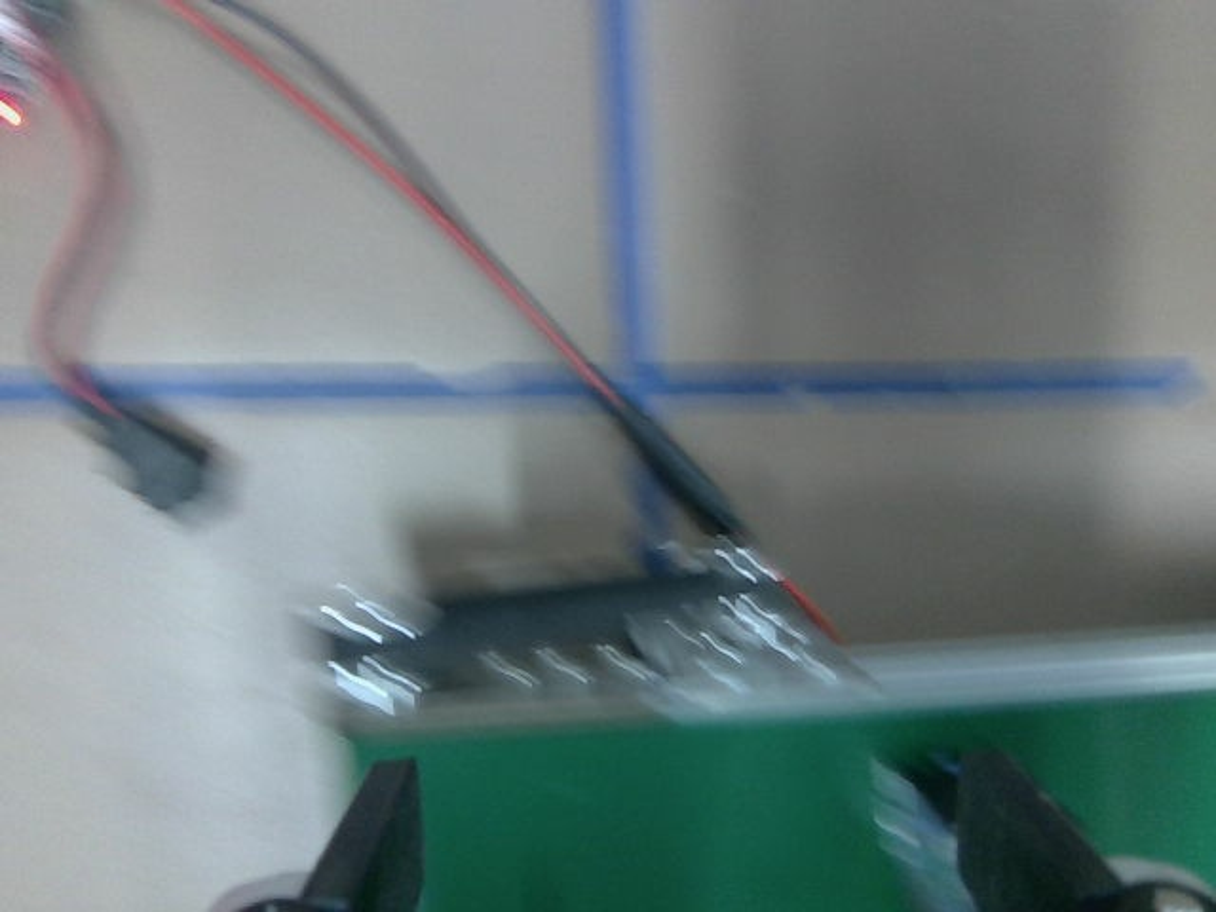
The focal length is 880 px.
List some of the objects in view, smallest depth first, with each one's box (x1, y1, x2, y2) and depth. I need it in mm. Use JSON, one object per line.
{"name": "black cable connector", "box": [84, 407, 213, 513], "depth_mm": 254}
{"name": "blue tape", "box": [600, 0, 657, 372], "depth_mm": 269}
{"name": "black cable connector", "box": [606, 393, 745, 540], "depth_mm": 276}
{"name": "blue tape", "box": [631, 464, 674, 576], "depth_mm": 282}
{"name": "blue tape", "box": [0, 357, 1205, 408], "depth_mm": 292}

